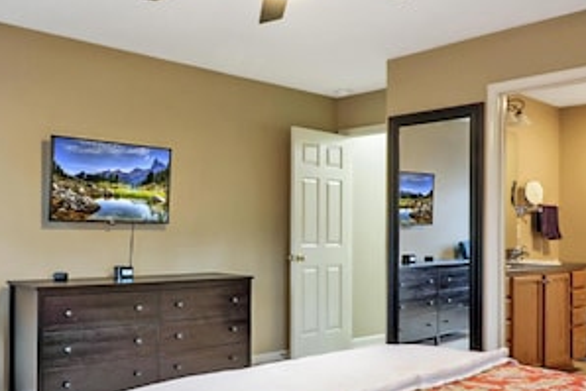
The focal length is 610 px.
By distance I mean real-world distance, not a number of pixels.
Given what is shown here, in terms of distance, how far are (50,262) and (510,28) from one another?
3.54 meters

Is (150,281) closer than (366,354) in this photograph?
No

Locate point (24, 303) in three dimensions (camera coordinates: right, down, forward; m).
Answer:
(-1.72, 0.69, 3.61)

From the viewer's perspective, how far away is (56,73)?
415 cm

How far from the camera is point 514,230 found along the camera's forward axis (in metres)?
6.63

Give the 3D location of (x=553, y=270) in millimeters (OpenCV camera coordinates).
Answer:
(2190, 675, 5815)

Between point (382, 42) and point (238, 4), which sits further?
point (382, 42)

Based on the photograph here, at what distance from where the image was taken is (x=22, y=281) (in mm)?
3780

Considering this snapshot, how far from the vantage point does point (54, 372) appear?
3.50 m

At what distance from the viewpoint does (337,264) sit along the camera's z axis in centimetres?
615

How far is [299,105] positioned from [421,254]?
202cm

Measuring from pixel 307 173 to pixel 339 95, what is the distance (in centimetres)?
106

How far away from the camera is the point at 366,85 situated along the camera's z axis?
6.08 m

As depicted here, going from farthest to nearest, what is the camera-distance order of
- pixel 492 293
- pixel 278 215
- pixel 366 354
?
pixel 278 215
pixel 492 293
pixel 366 354

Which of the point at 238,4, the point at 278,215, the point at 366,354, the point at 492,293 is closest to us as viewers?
the point at 366,354

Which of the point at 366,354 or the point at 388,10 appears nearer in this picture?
the point at 366,354

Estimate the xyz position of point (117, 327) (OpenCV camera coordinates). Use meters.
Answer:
(-1.17, 0.88, 3.86)

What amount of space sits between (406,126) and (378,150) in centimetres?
193

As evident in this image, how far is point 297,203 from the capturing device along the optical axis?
573 cm

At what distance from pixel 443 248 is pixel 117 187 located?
251 cm

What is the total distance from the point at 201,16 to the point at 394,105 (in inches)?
72.2

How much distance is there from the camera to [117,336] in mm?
3853

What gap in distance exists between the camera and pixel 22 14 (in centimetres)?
372
